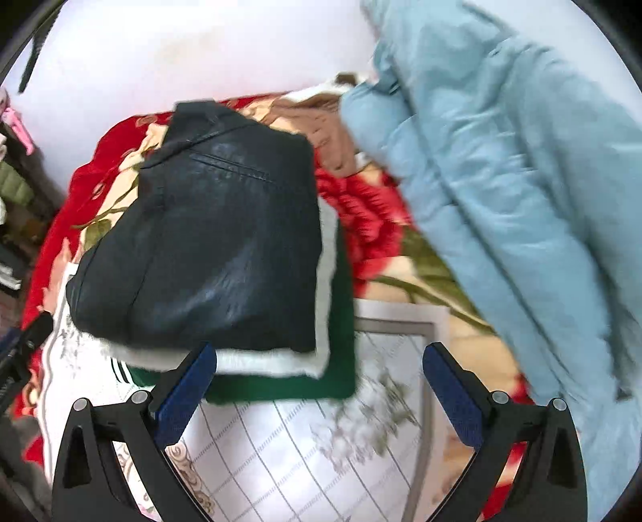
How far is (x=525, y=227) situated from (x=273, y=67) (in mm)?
721

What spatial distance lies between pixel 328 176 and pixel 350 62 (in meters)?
0.412

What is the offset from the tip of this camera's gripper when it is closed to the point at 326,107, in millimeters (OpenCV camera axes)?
(8, -483, 430)

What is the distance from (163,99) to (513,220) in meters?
0.977

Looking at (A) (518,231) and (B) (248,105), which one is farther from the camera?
(B) (248,105)

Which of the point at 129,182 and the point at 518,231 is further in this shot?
the point at 129,182

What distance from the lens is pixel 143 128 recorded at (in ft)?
1.760

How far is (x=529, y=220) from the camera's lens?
0.923ft

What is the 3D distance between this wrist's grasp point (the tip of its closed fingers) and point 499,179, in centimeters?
39.0

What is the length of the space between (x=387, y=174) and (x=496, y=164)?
0.222 meters

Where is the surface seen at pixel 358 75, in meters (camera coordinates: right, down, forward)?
(0.102, -0.575, 0.543)

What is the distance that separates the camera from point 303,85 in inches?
22.72

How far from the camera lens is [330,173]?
1.519 ft

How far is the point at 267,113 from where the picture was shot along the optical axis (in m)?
0.574

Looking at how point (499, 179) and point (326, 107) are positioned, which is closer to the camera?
point (499, 179)

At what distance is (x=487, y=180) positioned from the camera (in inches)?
12.90

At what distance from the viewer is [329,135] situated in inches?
20.95

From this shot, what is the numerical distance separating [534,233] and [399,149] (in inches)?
11.88

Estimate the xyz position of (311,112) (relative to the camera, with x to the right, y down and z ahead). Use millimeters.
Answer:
(-32, -433, 564)

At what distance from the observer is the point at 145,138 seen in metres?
0.529

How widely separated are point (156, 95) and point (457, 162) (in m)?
0.875

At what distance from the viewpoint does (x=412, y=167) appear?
1.403 ft

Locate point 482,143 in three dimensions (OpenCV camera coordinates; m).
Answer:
(0.274, -0.223, 0.316)

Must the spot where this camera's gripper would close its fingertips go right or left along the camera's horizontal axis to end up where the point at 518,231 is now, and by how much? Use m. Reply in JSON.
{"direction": "right", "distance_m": 0.308}
